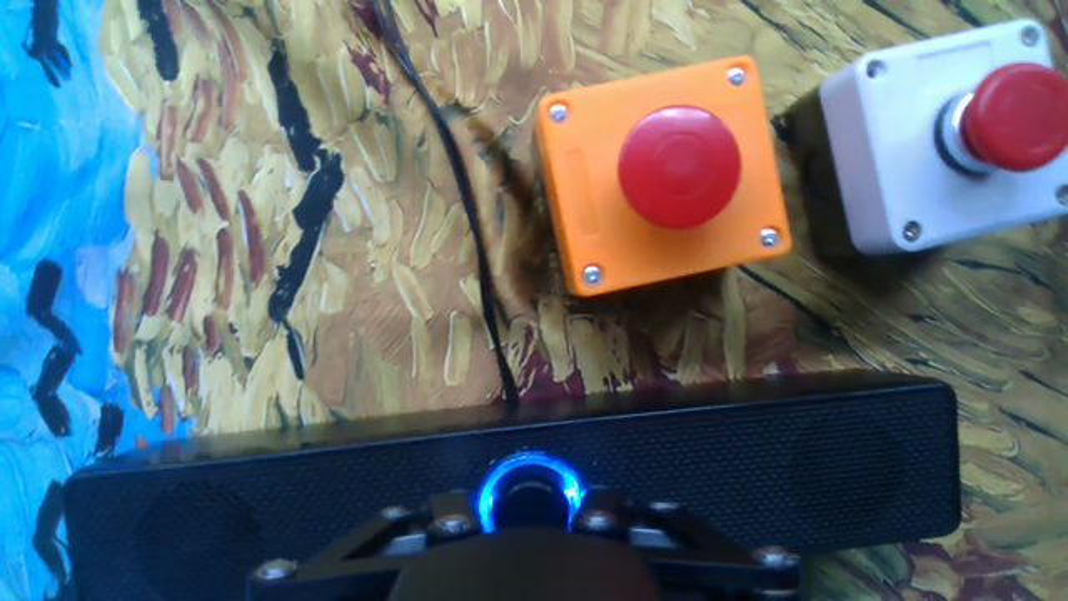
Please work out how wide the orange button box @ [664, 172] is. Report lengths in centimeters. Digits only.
7.9
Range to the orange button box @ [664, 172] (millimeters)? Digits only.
235
